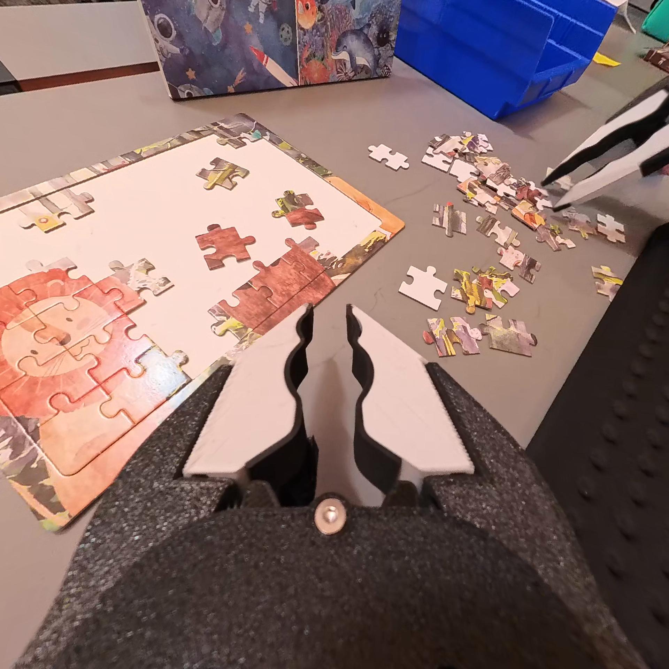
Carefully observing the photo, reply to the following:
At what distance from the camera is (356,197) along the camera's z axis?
0.265m

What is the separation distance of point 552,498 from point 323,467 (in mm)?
124

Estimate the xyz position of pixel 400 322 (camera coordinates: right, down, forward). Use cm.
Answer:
(4.9, -0.9, 20.9)

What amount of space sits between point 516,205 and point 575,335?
160 millimetres

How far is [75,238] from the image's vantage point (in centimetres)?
19.6

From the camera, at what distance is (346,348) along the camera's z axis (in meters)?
0.191

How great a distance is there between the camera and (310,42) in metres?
0.321

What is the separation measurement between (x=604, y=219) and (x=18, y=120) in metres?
0.584

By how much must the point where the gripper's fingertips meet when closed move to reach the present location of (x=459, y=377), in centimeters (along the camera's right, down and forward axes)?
(8.7, 4.4, 4.2)

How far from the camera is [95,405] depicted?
0.150 meters

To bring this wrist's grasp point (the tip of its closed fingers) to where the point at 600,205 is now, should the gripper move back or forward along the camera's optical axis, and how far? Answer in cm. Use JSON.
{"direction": "forward", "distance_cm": 18.1}

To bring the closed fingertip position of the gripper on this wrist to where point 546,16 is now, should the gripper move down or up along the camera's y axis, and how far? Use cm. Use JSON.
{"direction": "up", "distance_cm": 32.6}

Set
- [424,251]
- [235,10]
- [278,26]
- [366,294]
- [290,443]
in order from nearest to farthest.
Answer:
[290,443], [366,294], [424,251], [235,10], [278,26]

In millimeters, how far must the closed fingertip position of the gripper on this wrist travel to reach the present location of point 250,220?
131

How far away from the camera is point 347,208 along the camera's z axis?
0.842 ft

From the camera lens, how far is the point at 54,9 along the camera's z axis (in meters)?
0.332

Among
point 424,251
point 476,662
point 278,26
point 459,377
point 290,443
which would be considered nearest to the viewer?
point 476,662

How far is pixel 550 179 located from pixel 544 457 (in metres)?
0.315

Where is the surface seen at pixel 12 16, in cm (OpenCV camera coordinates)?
(-35.6, -35.1, 31.0)

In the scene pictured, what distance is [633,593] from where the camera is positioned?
0.434 ft

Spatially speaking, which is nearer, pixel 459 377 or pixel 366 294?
pixel 459 377

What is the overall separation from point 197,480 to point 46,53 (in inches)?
18.79

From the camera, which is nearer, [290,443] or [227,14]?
[290,443]

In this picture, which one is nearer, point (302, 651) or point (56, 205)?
point (302, 651)

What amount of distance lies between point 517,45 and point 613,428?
1.415ft

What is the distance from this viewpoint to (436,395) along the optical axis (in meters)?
0.083

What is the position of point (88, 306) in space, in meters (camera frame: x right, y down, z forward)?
(-0.153, -0.017, 0.174)
